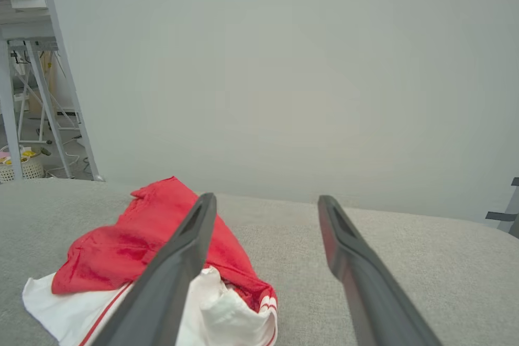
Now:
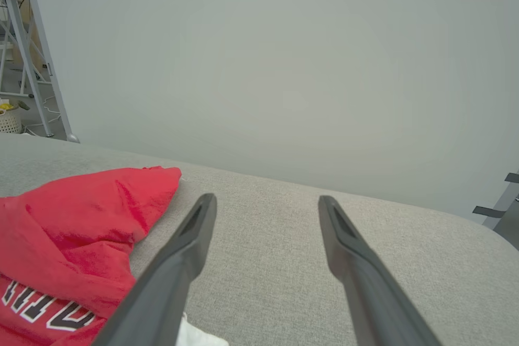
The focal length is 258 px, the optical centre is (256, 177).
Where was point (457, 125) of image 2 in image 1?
[459, 138]
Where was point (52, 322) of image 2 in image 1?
hidden
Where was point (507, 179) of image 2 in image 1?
[513, 183]
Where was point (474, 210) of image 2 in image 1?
[487, 216]
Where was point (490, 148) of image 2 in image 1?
[493, 156]
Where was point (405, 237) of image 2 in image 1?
[425, 244]
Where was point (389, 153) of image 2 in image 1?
[398, 168]
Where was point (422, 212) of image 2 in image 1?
[437, 221]
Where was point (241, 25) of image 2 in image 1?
[252, 67]
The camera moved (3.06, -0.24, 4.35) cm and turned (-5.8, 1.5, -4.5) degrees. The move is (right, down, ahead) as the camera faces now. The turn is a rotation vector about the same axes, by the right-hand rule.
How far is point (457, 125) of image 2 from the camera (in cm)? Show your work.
Match in image 1: (459, 138)
Lens distortion: small
With the camera's turn undone = (459, 138) rotated by (5.8, -1.5, 4.5) degrees = (455, 128)
Shift in y = 128 − 125 = 3 px, too small to triangulate
Estimated depth ≈ 50.3 cm
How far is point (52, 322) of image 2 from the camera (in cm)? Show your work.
Match in image 1: hidden, so can't triangulate
Estimated depth ≈ 18.3 cm
